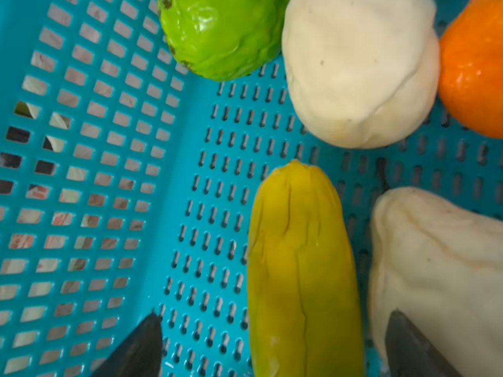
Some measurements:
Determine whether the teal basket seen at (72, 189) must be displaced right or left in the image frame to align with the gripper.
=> right
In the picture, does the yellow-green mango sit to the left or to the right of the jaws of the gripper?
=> right
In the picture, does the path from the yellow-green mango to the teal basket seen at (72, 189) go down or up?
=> up
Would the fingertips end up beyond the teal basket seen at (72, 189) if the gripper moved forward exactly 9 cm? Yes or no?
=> yes
